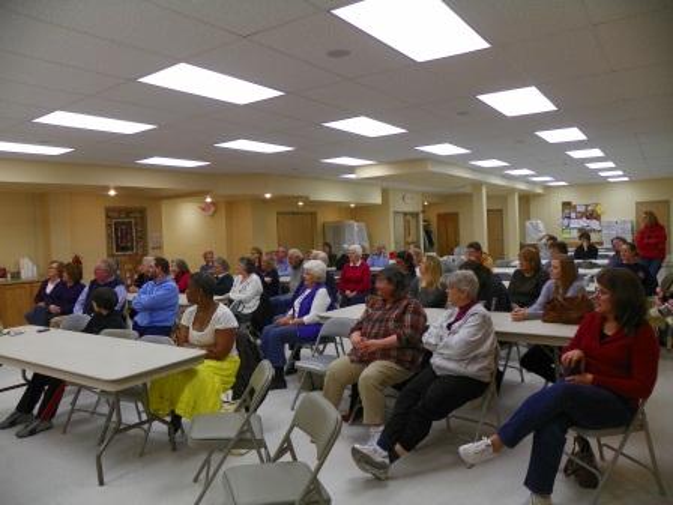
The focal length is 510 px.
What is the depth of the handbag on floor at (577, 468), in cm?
279.5
